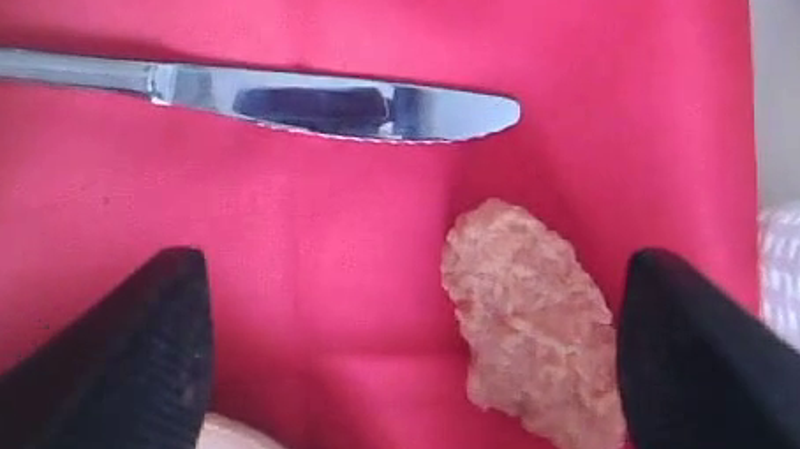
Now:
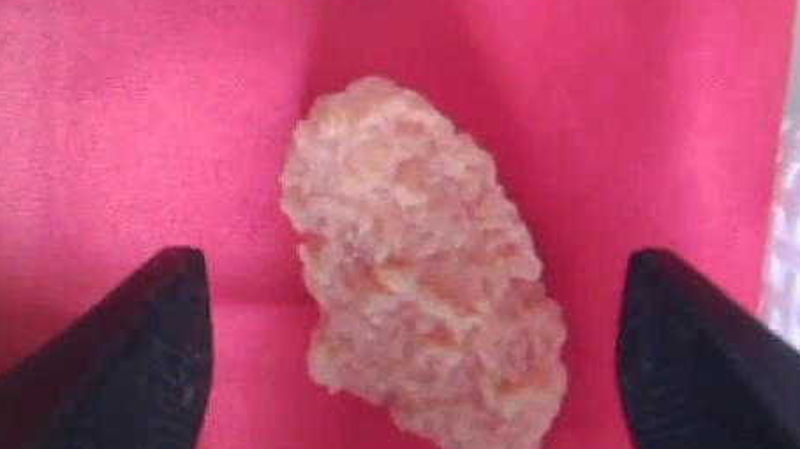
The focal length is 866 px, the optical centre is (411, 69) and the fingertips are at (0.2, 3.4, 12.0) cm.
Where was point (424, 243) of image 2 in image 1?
[536, 300]
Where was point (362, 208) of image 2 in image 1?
[495, 280]
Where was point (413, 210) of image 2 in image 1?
[526, 279]
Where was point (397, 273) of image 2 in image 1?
[520, 320]
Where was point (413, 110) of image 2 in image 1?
[519, 217]
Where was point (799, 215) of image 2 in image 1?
[772, 268]
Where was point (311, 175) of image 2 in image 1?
[460, 262]
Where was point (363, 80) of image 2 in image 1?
[488, 201]
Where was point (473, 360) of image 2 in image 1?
[574, 374]
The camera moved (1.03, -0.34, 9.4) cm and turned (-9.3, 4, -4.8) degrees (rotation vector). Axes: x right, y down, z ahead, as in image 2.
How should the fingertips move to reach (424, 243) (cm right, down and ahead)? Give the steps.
Same point in image 1: (536, 300)
Lens distortion: small
Without the rotation = (536, 300) rotated by (9.3, -4, 4.8) degrees = (459, 160)
Shift in y = 160 - 243 = -83 px
Pixels from centre = 160 - 69 = 91 px
Depth = (focal length * move down - pixels from centre * move ahead) / shift = (866 * (-0.34) - 91 * 9.4) / (-83) = (-294.44 - 855.4) / (-83) = -1149.84 / (-83) = 13.9 cm
Right of the camera = (x - centre x) * depth / focal length = (424 - 411) * 13.9 / 866 = 0.2 cm
Down from the camera = (y - centre y) * depth / focal length = (243 - 69) * 13.9 / 866 = 2.8 cm
From the fingertips = (right, down, depth) - fingertips = (0.2, 2.8, 13.9) - (0.2, 3.4, 12.0) = (0.0, -0.6, 1.9) cm
Between the fingers? no
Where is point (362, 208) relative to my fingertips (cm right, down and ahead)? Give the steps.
Same point in image 1: (495, 280)
Lens distortion: small
Without the rotation = (495, 280) rotated by (9.3, -4, 4.8) degrees = (421, 139)
Shift in y = 139 - 208 = -69 px
Pixels from centre = 139 - 69 = 70 px
Depth = (focal length * move down - pixels from centre * move ahead) / shift = (866 * (-0.34) - 70 * 9.4) / (-69) = (-294.44 - 658) / (-69) = -952.44 / (-69) = 13.8 cm
Right of the camera = (x - centre x) * depth / focal length = (362 - 411) * 13.8 / 866 = -0.8 cm
Down from the camera = (y - centre y) * depth / focal length = (208 - 69) * 13.8 / 866 = 2.2 cm
From the fingertips = (right, down, depth) - fingertips = (-0.8, 2.2, 13.8) - (0.2, 3.4, 12.0) = (-1.0, -1.2, 1.8) cm
Between the fingers? no
